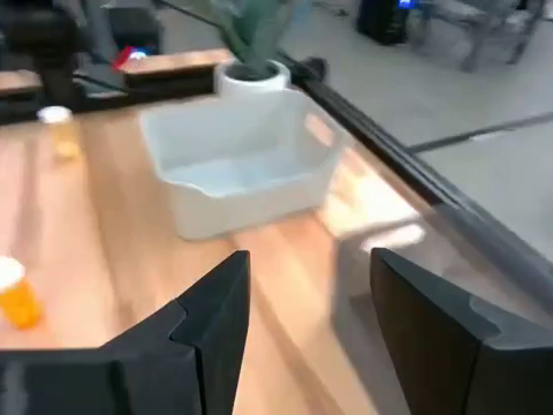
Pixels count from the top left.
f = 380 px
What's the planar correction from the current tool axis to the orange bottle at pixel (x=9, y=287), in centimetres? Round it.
left by 20 centimetres; down by 9 centimetres
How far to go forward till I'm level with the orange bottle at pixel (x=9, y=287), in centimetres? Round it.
13 centimetres
